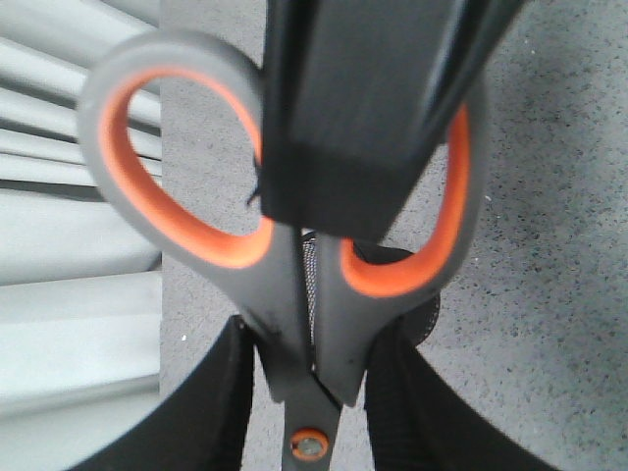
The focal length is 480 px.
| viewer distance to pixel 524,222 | 34.0 cm. |
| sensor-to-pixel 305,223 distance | 8.2 cm. |
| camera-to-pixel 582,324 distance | 30.8 cm. |
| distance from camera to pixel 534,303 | 32.7 cm. |
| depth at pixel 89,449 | 50.3 cm. |
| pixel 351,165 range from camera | 7.2 cm. |
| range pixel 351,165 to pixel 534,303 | 29.9 cm. |
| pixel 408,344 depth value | 9.8 cm. |
